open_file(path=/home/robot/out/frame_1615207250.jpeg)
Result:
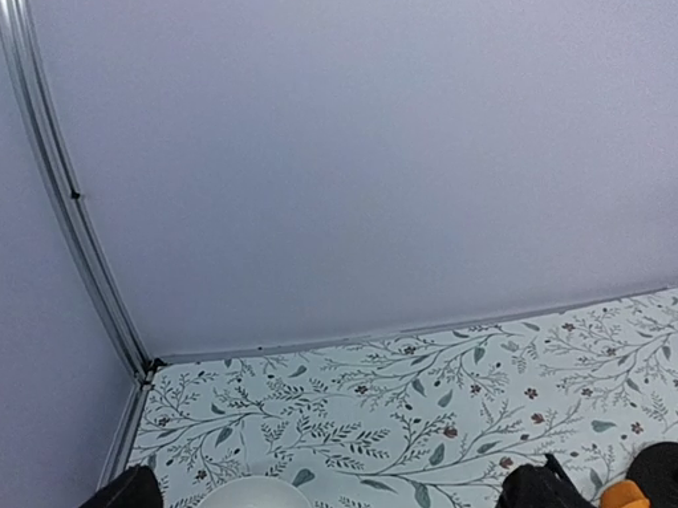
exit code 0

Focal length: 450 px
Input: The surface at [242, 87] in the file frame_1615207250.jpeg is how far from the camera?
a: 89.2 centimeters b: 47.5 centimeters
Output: b
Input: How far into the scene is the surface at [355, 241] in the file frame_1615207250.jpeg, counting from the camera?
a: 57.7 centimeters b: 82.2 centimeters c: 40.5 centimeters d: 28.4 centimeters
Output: a
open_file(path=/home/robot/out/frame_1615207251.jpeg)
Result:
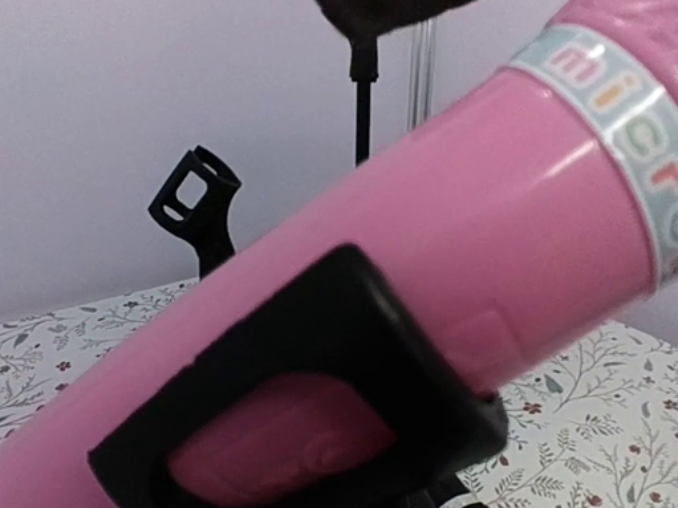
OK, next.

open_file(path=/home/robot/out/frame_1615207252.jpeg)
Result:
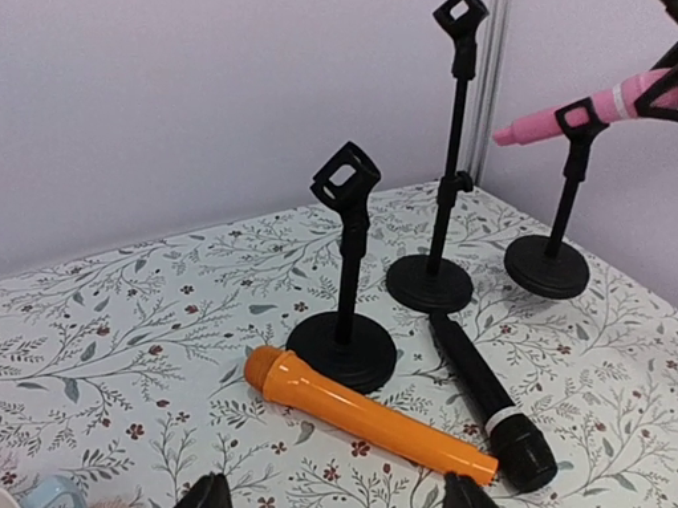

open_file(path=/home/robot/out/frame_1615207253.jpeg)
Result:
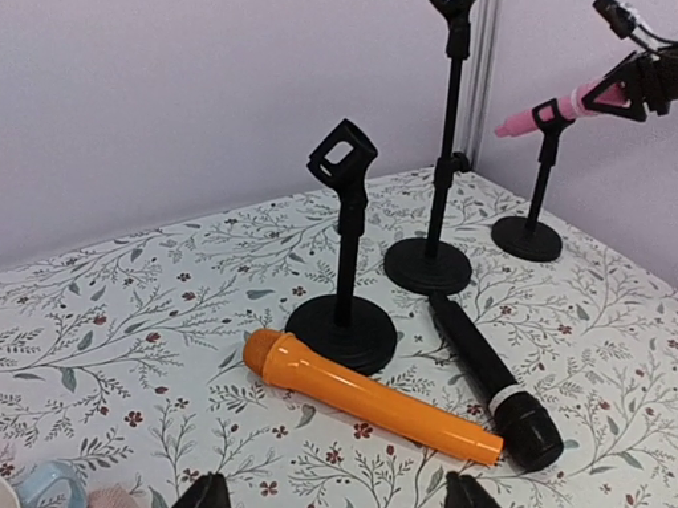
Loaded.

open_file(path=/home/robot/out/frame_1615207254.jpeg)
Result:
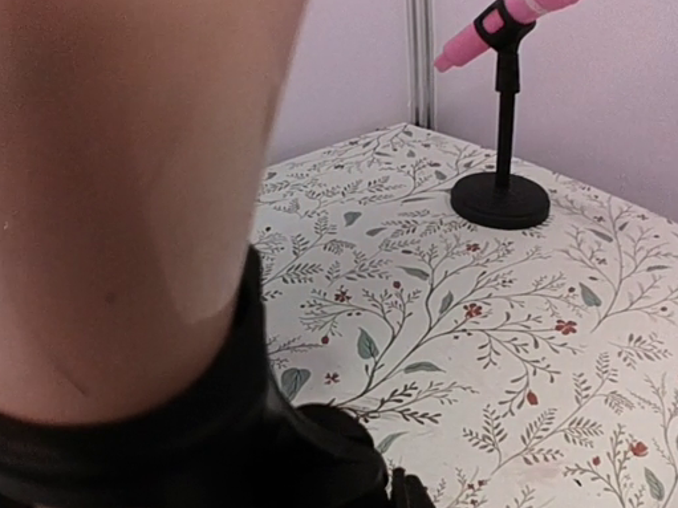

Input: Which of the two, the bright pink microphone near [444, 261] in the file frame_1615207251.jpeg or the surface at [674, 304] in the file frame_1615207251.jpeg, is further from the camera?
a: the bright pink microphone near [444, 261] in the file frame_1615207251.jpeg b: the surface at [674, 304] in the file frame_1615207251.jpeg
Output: b
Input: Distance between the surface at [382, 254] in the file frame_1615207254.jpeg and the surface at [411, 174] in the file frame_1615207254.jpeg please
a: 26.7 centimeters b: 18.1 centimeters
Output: b
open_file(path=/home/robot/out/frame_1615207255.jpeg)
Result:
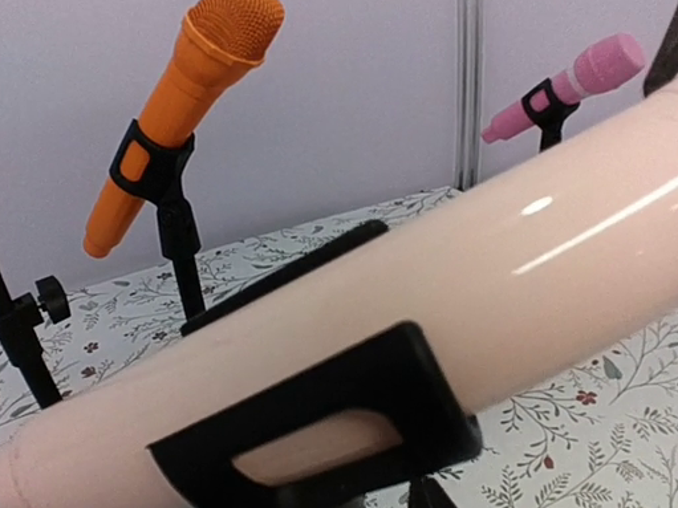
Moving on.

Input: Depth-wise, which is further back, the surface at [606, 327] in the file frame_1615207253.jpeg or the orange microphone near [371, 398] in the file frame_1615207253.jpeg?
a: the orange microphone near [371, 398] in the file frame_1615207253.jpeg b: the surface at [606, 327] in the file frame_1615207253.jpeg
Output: b
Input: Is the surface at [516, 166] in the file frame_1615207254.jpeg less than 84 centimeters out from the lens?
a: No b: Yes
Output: b
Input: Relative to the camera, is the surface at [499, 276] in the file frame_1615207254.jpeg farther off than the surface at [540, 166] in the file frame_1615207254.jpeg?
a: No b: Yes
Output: a
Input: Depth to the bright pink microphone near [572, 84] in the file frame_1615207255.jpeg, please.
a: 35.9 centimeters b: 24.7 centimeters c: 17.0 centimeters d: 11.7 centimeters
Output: a
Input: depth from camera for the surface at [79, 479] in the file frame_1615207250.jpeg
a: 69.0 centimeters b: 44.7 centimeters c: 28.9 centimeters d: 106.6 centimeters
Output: b
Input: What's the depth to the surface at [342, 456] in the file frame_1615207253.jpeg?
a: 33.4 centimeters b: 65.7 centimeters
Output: a
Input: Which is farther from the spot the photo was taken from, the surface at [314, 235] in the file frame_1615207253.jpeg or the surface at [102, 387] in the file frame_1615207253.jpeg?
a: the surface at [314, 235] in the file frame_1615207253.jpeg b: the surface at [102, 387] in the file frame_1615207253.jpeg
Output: a
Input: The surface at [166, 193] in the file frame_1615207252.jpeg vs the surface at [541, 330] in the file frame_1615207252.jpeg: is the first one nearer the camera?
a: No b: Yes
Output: a
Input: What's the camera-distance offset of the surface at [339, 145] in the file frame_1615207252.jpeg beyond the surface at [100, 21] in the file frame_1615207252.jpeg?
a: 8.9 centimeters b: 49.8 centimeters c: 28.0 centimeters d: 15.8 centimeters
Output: c
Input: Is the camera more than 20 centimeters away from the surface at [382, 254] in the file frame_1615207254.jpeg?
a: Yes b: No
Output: a
